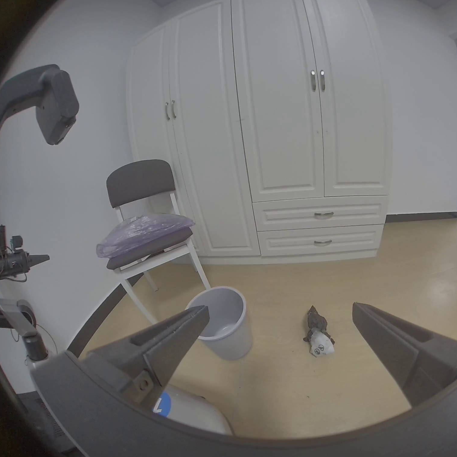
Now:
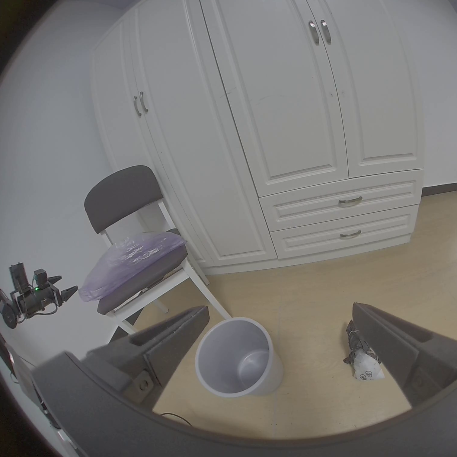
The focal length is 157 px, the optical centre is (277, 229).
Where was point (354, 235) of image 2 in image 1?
[326, 243]
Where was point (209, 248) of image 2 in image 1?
[204, 239]
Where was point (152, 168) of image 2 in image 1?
[170, 164]
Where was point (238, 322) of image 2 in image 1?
[223, 290]
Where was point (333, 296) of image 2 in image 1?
[302, 290]
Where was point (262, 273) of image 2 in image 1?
[246, 268]
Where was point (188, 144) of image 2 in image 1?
[204, 152]
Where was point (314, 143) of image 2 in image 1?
[300, 167]
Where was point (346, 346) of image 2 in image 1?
[306, 327]
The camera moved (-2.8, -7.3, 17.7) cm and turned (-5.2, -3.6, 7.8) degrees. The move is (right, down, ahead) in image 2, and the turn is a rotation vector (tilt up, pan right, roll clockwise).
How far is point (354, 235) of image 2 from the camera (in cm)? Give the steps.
In image 1: (326, 243)
Lens distortion: too large to triangulate
Depth: about 75.3 cm
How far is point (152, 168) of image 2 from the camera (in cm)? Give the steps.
In image 1: (170, 164)
Lens distortion: too large to triangulate
Depth: about 60.9 cm
